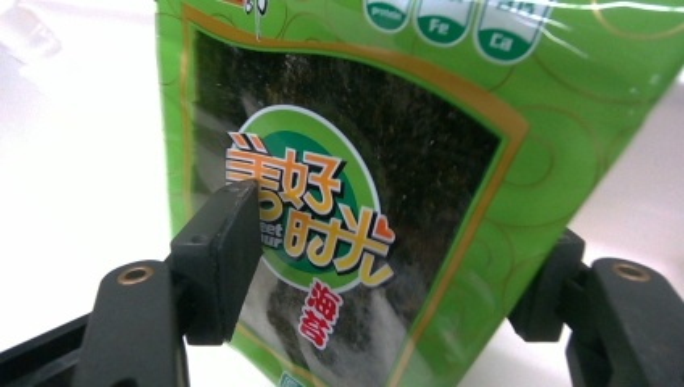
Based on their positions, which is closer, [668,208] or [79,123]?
[668,208]

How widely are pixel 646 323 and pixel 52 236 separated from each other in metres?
0.226

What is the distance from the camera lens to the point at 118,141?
0.190 m

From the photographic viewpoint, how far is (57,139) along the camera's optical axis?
0.166 meters

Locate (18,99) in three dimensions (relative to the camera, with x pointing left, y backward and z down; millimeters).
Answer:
(138, -149, -40)

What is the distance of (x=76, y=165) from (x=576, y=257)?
0.213 meters

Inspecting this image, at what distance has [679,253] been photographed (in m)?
0.121

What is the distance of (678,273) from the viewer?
12.4 cm

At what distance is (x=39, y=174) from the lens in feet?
0.536

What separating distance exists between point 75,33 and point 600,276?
0.188m

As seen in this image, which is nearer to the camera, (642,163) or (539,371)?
(642,163)

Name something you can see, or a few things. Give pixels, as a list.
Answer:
- packet (347, 121)

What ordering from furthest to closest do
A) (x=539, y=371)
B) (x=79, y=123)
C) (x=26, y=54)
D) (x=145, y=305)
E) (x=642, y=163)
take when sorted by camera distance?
1. (x=79, y=123)
2. (x=26, y=54)
3. (x=539, y=371)
4. (x=642, y=163)
5. (x=145, y=305)

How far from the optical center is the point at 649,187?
101 millimetres

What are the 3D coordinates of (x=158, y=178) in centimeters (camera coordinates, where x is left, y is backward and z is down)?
(9.5, -18.3, -0.8)

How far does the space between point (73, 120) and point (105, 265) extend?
0.237ft

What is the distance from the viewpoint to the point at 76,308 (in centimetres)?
16.0

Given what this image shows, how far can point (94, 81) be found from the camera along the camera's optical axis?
16.1 centimetres
